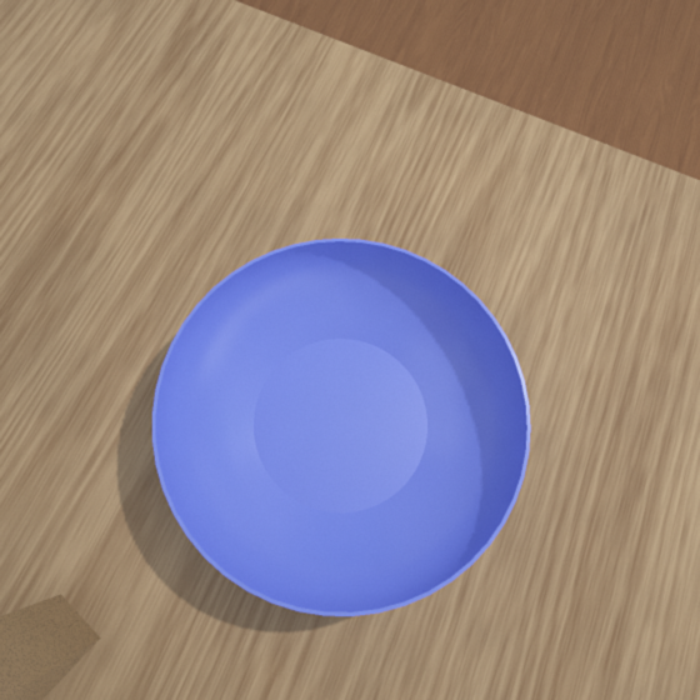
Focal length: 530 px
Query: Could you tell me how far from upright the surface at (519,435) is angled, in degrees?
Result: 12
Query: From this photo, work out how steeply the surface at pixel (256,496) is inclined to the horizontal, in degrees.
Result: 29
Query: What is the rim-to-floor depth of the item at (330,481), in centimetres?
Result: 4.2
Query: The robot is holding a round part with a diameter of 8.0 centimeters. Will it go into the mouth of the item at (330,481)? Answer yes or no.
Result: Yes
